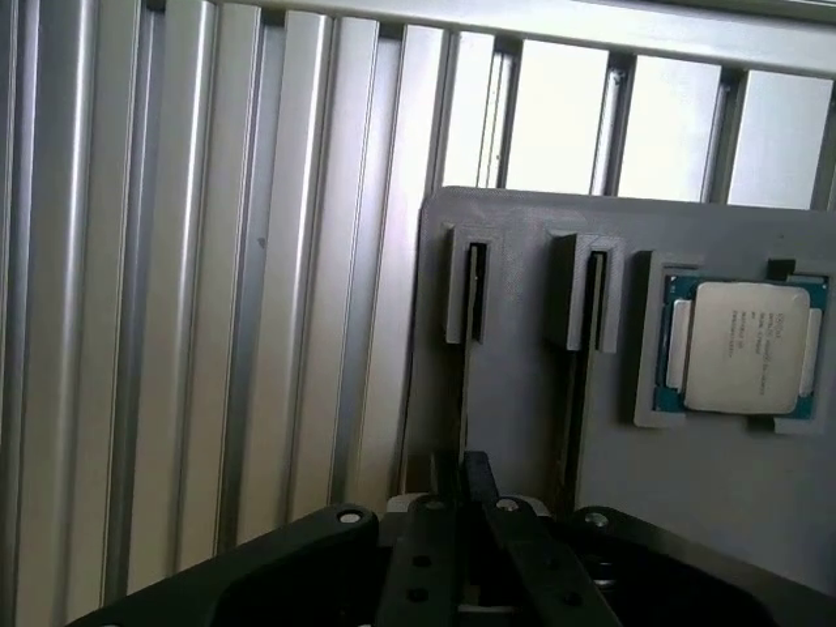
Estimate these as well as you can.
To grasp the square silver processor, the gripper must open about 4cm.
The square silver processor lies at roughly 16cm from the camera.
